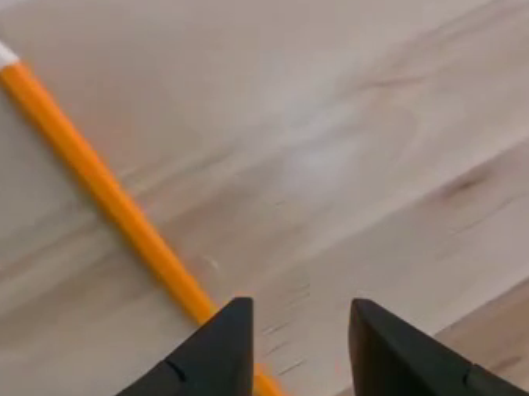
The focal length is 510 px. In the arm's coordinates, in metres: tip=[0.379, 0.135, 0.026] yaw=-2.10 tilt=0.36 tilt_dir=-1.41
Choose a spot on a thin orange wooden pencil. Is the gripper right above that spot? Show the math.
Thin orange wooden pencil: pixel (14, 75)
Going straight down, the gripper lands at: (263, 287)
Error right in the image ≈ -0.062 m
Error up in the image ≈ 0.055 m
Image right, in the arm's axes = (cos(yaw), sin(yaw)) = (cos(-2.10), sin(-2.10)) = (-0.505, -0.863)
Image up, in the arm's axes = (-sin(yaw), cos(yaw)) = (0.863, -0.505)
Move = error right · image right + error up · image up = -0.062 · (-0.505, -0.863) + 0.055 · (0.863, -0.505) = (0.079, 0.026) m
New position = tip + move = (0.379, 0.135) + (0.079, 0.026) = (0.458, 0.161) m
Distance to move = √(0.079² + 0.026²) = 0.083 m
Lined up (within 0.02 m)? 0.083 ≥ 0.02, so no
